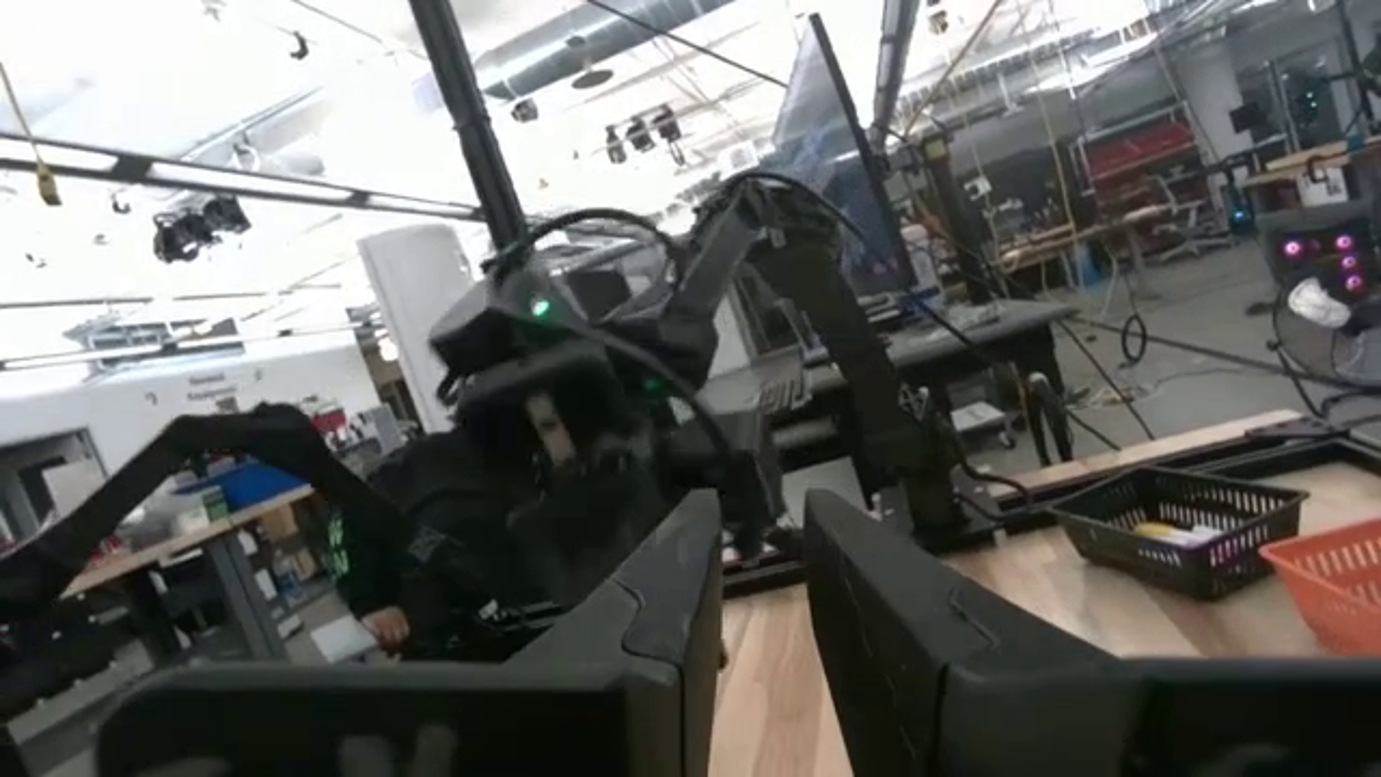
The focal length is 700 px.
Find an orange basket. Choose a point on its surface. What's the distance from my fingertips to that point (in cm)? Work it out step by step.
Where the fingertips would meet: at (759, 511), depth ≈ 10.9 cm
Orange basket: at (1325, 562), depth ≈ 44.6 cm
Forward = object depth - fingertip depth = 44.6 - 10.9 = 33.7 cm
Right of the fingertips ≈ 39.7 cm
Down from the fingertips ≈ 9.0 cm
Straight-line distance = sqrt(forward^2 + right^2 + down^2) = sqrt(33.7^2 + 39.7^2 + 9.0^2) = 52.8 cm
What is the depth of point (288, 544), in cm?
386.7
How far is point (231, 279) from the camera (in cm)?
466.5
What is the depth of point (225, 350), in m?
4.705
